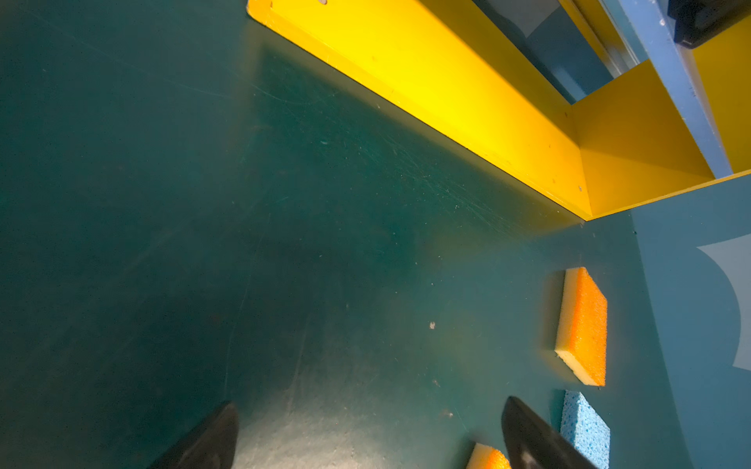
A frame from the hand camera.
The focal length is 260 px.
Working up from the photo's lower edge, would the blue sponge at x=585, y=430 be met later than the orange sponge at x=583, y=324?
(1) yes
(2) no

(2)

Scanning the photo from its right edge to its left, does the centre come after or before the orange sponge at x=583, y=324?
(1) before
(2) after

(2)

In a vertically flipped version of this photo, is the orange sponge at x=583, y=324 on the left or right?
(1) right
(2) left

(1)

